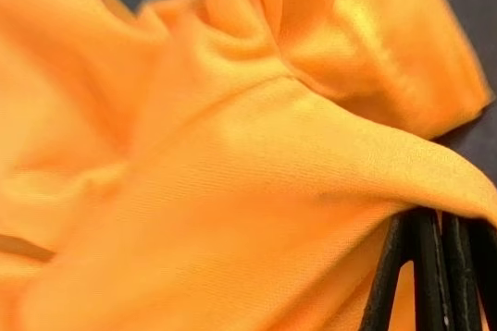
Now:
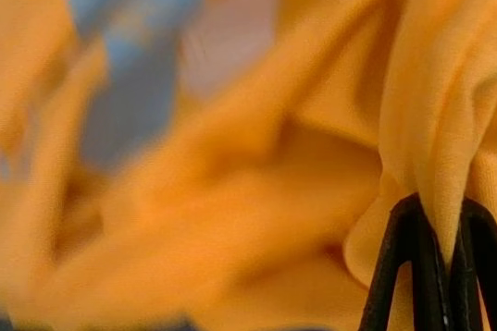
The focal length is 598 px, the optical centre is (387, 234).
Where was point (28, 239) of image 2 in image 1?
out of view
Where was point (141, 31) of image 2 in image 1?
out of view
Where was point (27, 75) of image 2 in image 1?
out of view
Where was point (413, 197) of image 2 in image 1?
moved
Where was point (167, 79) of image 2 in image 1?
out of view
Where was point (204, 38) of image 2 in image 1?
out of view
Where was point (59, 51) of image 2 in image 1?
out of view
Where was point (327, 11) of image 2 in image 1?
out of view
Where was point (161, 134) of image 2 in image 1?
out of view
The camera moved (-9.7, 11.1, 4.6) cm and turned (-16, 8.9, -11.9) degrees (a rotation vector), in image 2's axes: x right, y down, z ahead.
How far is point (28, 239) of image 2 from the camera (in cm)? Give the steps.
Same point in image 1: out of view, so can't triangulate
Depth: about 14.2 cm
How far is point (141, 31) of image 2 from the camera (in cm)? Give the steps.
Same point in image 1: out of view, so can't triangulate
Depth: about 12.4 cm
